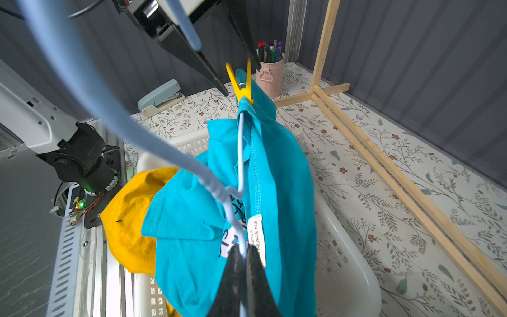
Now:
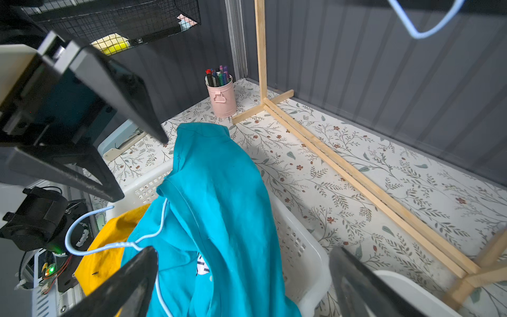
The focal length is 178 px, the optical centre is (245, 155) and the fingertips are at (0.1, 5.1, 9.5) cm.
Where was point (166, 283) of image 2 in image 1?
[185, 254]
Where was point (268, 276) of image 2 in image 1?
[297, 282]
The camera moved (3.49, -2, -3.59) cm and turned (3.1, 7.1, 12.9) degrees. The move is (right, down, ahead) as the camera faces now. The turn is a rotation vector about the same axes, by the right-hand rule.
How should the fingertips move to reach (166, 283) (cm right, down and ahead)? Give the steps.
In image 1: (185, 254)
Lens distortion: small
Corrected for the turn = (185, 254) rotated by (-3.1, -7.1, -12.9) degrees = (184, 286)
Shift in x = 184 - 166 = 18 px
Pixels from centre = 184 - 245 = -61 px
Depth = (focal length * move right - pixels from centre * move ahead) / shift = (178 * 3.49 - (-61) * (-3.59)) / 18 = (621.22 - 218.99) / 18 = 402.23 / 18 = 22.3 cm
Right of the camera: about -10.0 cm
Down from the camera: about 15.0 cm
Offset = (right, down, depth) - fingertips = (-10.0, 15.0, 22.3) - (0.1, 5.1, 9.5) = (-10.1, 9.9, 12.8) cm
If I closed now, would that point be between the fingertips? no
